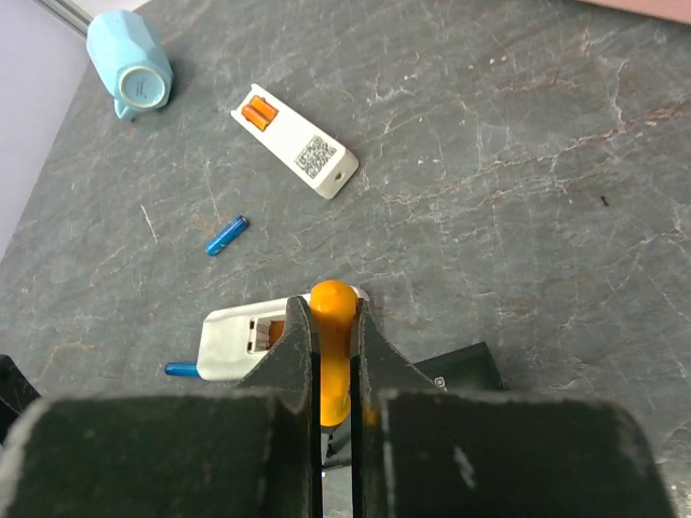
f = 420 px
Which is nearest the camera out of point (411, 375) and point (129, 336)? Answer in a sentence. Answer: Measured from the camera, the closer of point (411, 375) and point (129, 336) is point (411, 375).
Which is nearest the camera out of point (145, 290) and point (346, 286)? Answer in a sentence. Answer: Measured from the camera, the closer of point (145, 290) and point (346, 286) is point (346, 286).
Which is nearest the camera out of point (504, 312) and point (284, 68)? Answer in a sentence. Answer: Measured from the camera, the closer of point (504, 312) and point (284, 68) is point (504, 312).
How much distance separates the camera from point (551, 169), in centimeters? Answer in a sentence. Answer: The range from the camera to point (551, 169) is 22.0 cm.
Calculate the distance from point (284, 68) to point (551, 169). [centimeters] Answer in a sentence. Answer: The direct distance between point (284, 68) and point (551, 169) works out to 26.6 cm.
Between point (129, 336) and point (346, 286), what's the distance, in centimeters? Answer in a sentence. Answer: The direct distance between point (129, 336) and point (346, 286) works out to 31.8 cm.
